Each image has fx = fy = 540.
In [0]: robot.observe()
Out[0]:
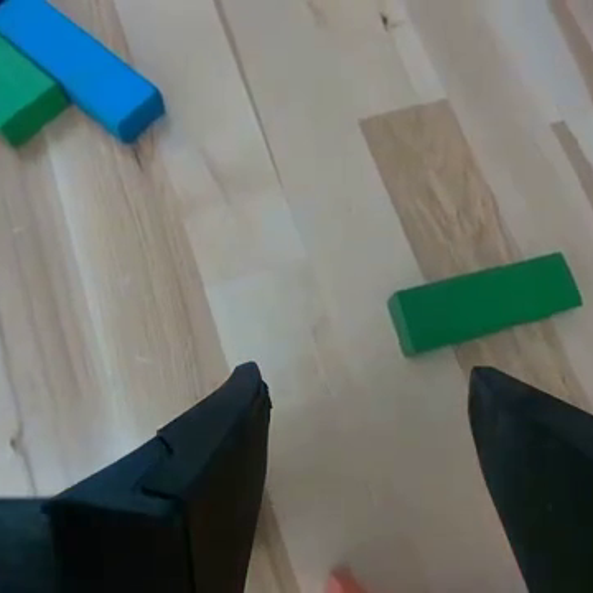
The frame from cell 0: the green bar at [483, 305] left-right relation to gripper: right
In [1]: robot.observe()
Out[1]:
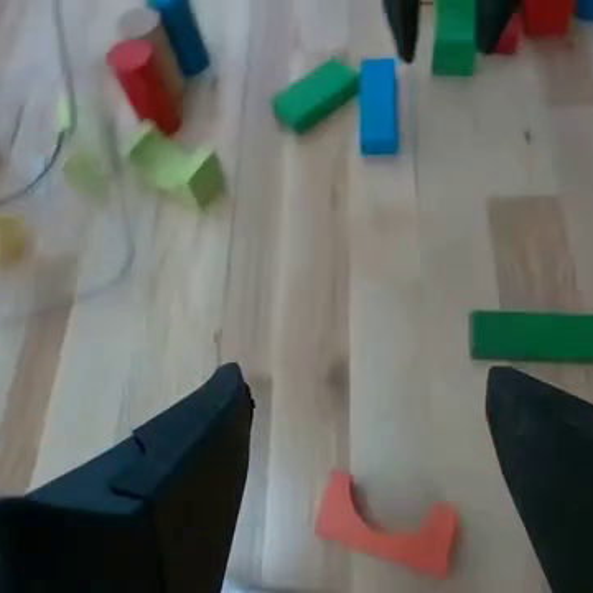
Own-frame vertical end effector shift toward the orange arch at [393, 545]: down
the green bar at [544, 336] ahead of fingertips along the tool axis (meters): 0.165
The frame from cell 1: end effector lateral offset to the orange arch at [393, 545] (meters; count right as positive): 0.022
